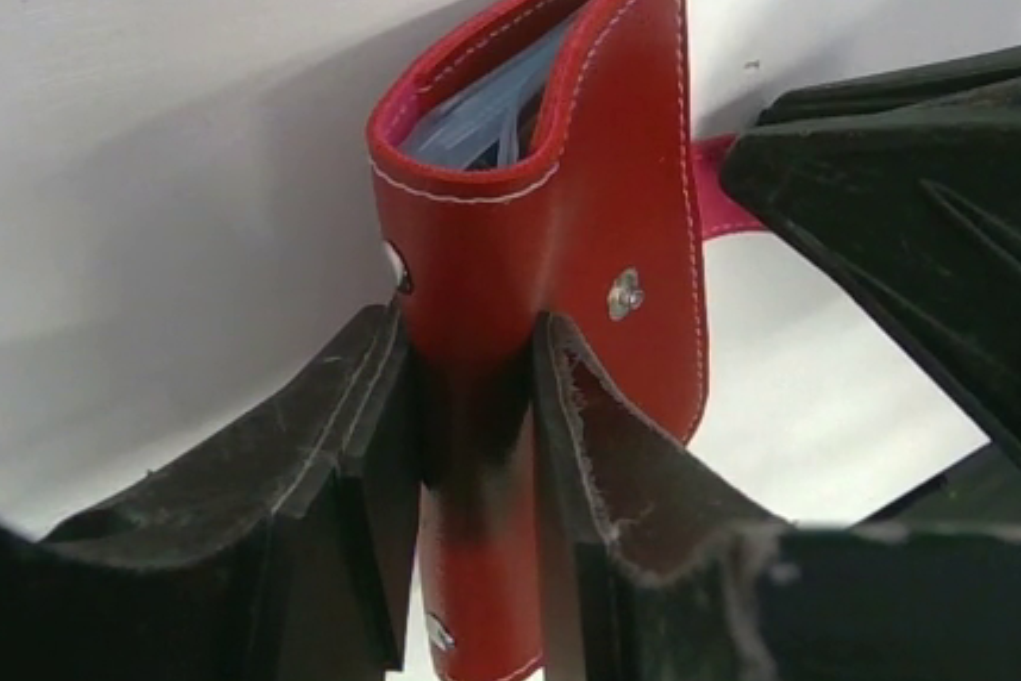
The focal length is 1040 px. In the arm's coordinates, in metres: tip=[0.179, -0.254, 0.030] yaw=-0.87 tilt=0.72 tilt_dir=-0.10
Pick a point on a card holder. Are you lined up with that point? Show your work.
Card holder: at (510, 239)
Where the gripper would land if lowered straight down: (397, 262)
Gap right in the image ≈ -0.007 m, ignoring height (the point only appears right of the landing spot because of the viewpoint)
Gap up in the image ≈ 0.024 m
Image right, in the arm's axes = (cos(yaw), sin(yaw)) = (cos(-0.87), sin(-0.87)) = (0.645, -0.764)
Image up, in the arm's axes = (-sin(yaw), cos(yaw)) = (0.764, 0.645)
Move = gap right × image right + gap up × image up = -0.007 × (0.645, -0.764) + 0.024 × (0.764, 0.645) = (0.014, 0.021) m
New position = tip + move = (0.179, -0.254) + (0.014, 0.021) = (0.193, -0.233) m
Distance to move = √(0.014² + 0.021²) = 0.025 m
Lined up (within 0.02 m)? 0.025 ≥ 0.02, so no
